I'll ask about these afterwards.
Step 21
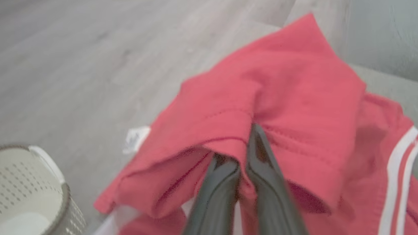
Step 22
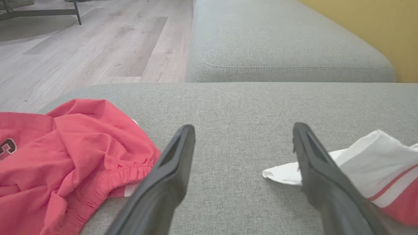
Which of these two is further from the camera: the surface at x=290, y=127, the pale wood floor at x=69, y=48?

The pale wood floor at x=69, y=48.

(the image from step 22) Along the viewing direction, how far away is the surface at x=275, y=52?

About 612 mm.

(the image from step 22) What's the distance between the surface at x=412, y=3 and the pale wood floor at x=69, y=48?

About 1743 mm.

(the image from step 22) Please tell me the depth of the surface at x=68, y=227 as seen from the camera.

About 205 mm.

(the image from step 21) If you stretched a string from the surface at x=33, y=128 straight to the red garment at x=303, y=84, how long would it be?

About 818 mm.

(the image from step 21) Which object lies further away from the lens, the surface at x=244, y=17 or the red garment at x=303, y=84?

The surface at x=244, y=17.

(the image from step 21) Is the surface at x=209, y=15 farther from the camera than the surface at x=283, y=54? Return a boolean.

True

